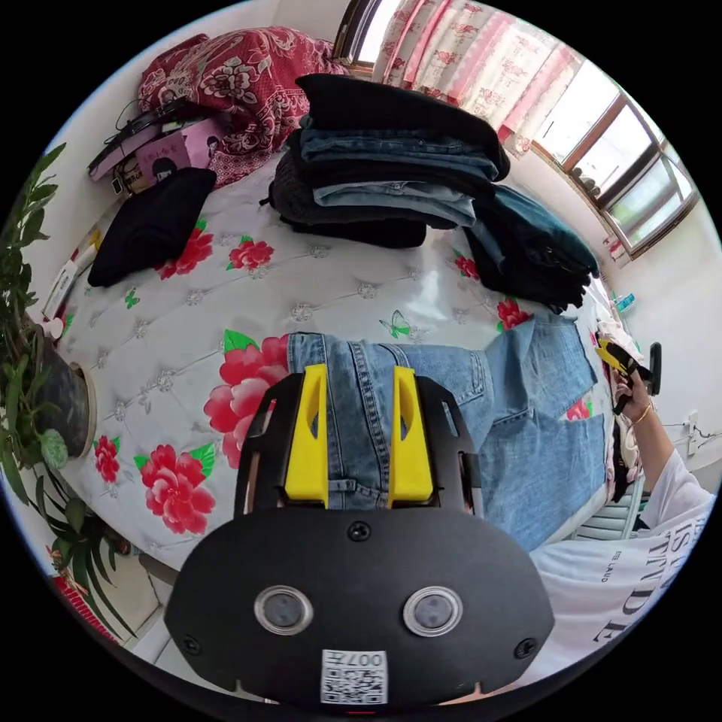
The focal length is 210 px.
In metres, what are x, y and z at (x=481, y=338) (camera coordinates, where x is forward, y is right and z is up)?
(0.447, 0.273, 0.066)

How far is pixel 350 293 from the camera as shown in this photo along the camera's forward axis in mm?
396

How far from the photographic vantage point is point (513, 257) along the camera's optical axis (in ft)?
1.429

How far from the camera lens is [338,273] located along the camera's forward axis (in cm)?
40.4

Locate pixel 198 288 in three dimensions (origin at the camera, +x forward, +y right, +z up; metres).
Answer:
(0.326, -0.329, 0.154)

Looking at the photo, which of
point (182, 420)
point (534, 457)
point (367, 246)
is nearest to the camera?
point (182, 420)

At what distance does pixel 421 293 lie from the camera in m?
0.439

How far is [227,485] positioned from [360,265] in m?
0.476

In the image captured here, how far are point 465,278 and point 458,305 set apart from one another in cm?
11.0

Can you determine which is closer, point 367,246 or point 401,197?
point 401,197

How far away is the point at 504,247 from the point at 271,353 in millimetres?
628

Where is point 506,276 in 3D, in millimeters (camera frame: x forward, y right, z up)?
(471, 387, 245)

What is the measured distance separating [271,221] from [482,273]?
1.878 ft

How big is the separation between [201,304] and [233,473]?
30.4 centimetres

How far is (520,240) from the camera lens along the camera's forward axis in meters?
0.386

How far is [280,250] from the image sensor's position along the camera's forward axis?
15.38 inches

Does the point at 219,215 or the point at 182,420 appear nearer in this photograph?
the point at 182,420

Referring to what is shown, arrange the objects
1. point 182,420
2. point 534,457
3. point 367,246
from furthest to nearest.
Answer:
point 367,246
point 534,457
point 182,420

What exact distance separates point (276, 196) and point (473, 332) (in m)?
0.500

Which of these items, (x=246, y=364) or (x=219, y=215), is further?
(x=219, y=215)

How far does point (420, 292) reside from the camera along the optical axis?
1.445ft

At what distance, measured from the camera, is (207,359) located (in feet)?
0.977

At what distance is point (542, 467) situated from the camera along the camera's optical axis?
0.339m
